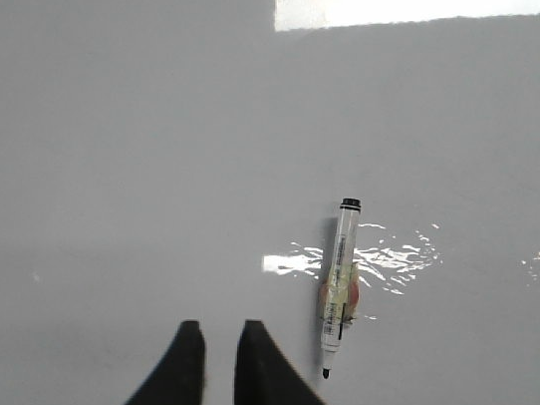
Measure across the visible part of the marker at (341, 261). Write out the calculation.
Real size ≈ 13.7 cm
Opposite edges: (326, 378), (350, 198)
Size in pixels = √((350 - 326)² + (378 - 198)²) = 182 px
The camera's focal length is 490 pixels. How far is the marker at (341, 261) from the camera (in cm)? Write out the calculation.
Distance = focal length × real size / size in pixels = 490 × 13.7 / 182 = 36.9 cm
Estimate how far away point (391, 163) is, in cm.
40.9
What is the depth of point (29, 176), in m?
0.409
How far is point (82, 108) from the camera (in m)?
0.416
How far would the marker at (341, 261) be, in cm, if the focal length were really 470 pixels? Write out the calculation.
Distance = focal length × real size / size in pixels = 470 × 13.7 / 182 = 35.4 cm
